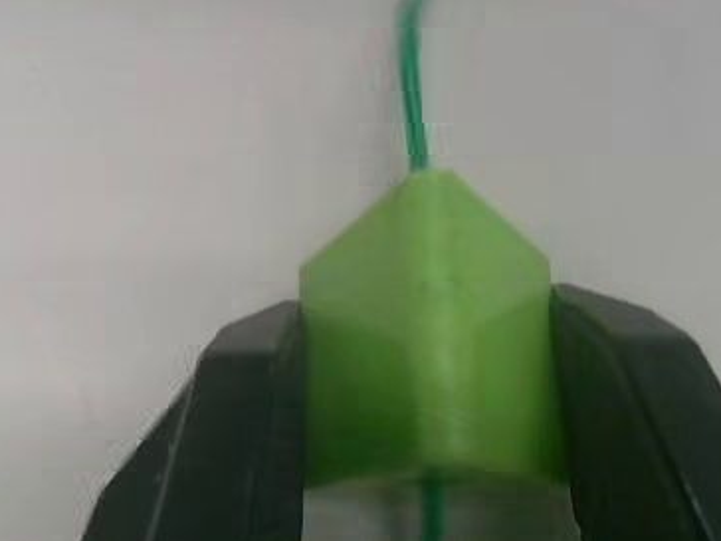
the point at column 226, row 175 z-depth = 11.4 cm
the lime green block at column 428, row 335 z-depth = 7.9 cm
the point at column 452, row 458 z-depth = 7.3 cm
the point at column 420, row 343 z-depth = 7.9 cm
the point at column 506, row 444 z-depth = 7.6 cm
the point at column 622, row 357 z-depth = 7.3 cm
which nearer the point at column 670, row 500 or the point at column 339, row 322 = the point at column 670, row 500
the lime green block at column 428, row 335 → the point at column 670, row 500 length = 2.7 cm
